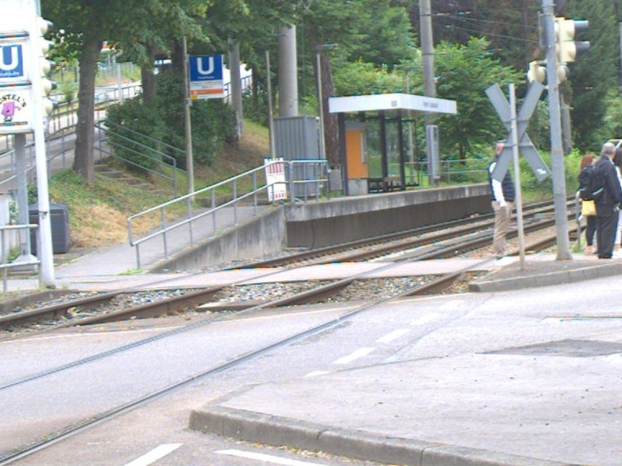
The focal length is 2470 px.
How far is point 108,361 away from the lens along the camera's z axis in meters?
20.9

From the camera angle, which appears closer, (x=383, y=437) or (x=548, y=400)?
(x=383, y=437)

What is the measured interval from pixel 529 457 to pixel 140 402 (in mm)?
5264

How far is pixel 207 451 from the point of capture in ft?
44.1

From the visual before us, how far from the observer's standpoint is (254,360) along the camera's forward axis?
1994 centimetres

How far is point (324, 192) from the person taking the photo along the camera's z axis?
63124 millimetres

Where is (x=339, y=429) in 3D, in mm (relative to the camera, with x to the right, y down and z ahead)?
(152, 1038, 13173)

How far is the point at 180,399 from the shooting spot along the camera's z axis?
1674 cm

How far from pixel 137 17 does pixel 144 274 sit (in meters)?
9.70

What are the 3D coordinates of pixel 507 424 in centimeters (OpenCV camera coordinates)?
(106, 103, 1343)

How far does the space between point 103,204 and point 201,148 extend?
53.8ft

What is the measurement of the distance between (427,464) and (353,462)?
2.28ft

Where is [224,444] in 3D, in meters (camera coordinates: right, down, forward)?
(-0.48, 1.17, 13.74)

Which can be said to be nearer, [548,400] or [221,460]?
[221,460]

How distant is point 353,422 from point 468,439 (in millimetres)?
961

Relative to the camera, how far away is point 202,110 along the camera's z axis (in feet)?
211

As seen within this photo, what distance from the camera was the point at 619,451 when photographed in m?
12.0

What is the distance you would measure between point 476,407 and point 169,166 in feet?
141

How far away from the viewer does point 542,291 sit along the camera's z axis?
29.1 metres

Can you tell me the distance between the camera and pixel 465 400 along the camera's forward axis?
14690 millimetres
